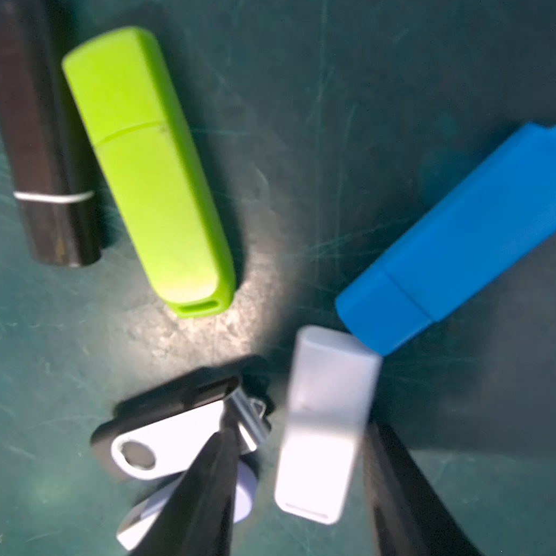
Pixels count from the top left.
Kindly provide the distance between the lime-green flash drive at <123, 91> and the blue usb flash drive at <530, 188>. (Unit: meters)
0.079 m
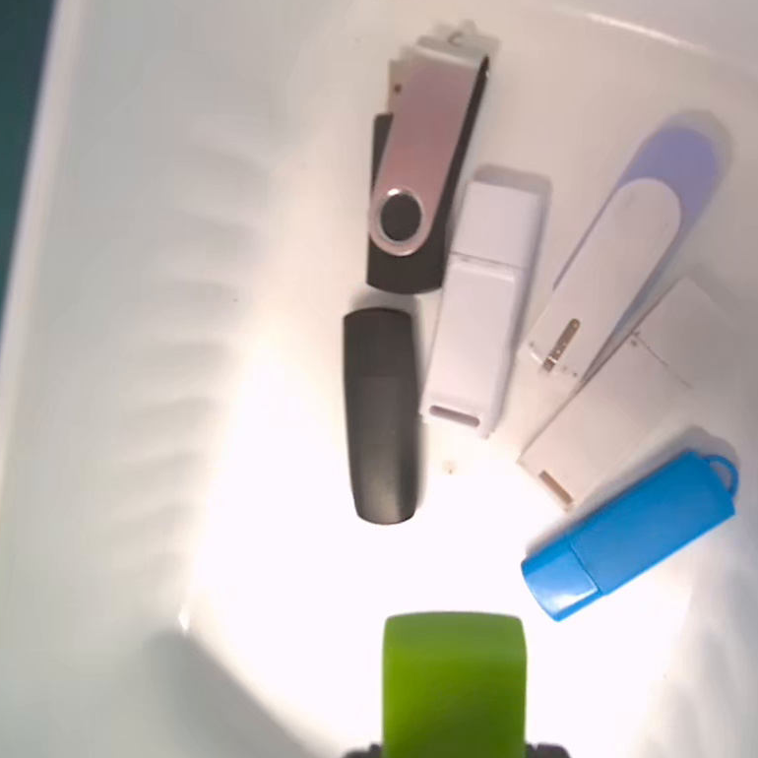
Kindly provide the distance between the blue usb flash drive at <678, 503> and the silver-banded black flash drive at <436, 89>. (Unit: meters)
0.106 m
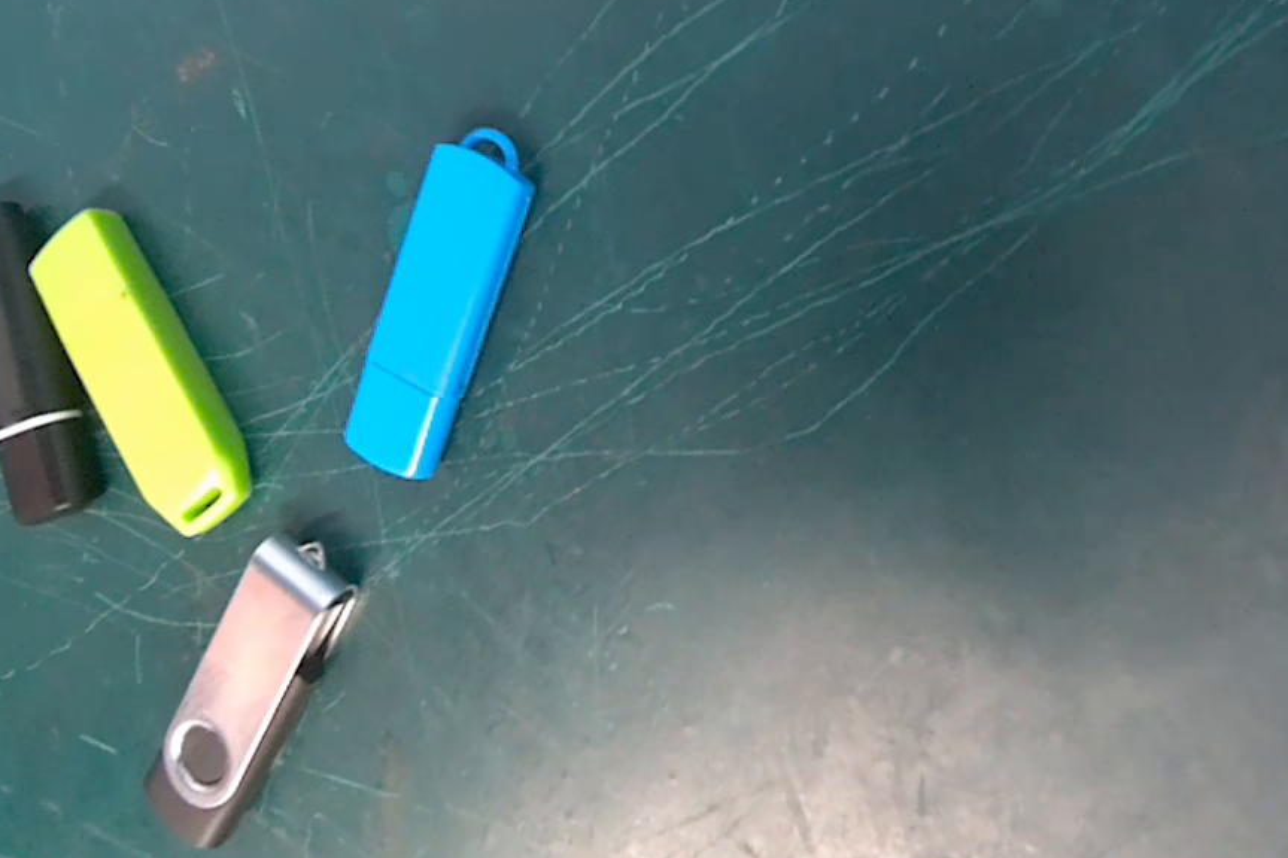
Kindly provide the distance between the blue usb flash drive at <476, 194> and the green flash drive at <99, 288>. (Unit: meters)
0.079 m
